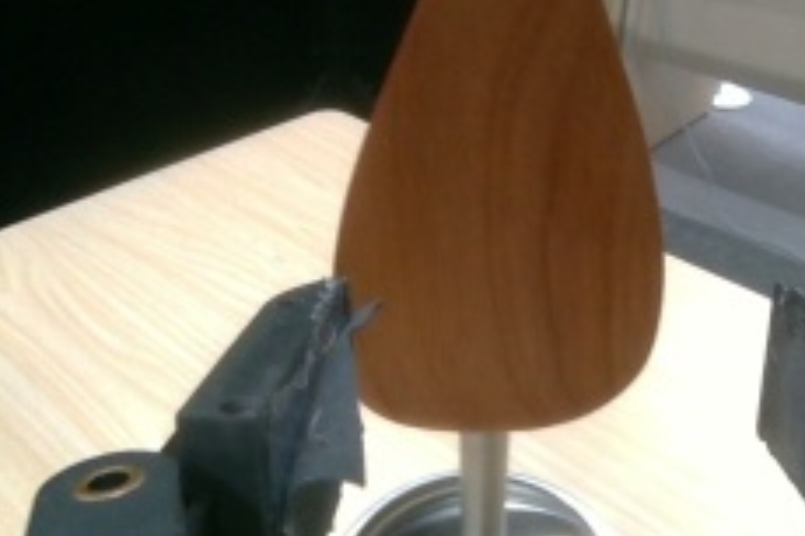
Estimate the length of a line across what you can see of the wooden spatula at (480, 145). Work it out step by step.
True size ≈ 5.8 cm
Edge pixels: (365, 145), (645, 145)
Apparent size = 645 - 365 = 280 px
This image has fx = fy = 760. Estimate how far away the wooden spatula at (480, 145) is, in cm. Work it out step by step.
Distance = focal length × true size / apparent size = 760 × 5.8 / 280 = 15.7 cm
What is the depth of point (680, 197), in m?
2.231
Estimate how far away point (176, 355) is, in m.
0.468
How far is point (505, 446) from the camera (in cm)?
28.6
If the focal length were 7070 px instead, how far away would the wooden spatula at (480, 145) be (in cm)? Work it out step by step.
Distance = focal length × true size / apparent size = 7070 × 5.8 / 280 = 146.4 cm
